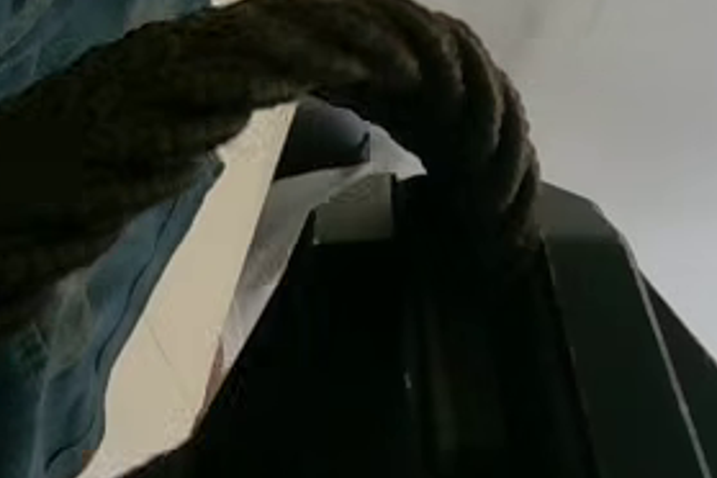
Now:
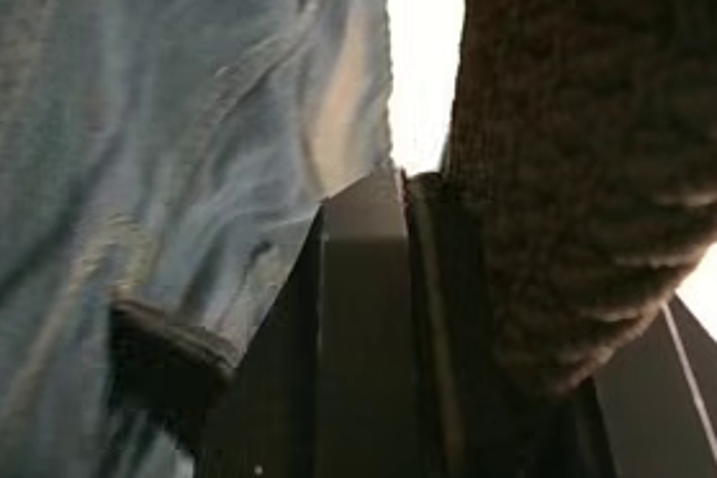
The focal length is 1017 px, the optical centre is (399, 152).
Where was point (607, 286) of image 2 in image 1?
on the gripper
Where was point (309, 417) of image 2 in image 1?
on the gripper
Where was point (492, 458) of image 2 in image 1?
on the gripper
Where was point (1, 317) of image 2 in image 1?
out of view
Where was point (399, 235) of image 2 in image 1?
on the gripper
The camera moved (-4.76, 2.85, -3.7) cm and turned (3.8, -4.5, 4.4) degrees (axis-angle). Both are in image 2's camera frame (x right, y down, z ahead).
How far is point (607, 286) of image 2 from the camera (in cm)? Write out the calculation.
Match in image 1: it moves with the camera, so can't triangulate
Estimated depth: about 6.3 cm
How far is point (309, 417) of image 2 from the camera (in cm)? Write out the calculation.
Match in image 1: it moves with the camera, so can't triangulate
Estimated depth: about 6.4 cm
